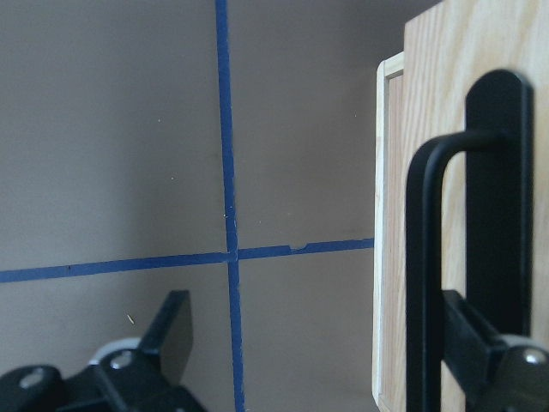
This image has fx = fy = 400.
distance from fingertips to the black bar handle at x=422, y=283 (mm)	46
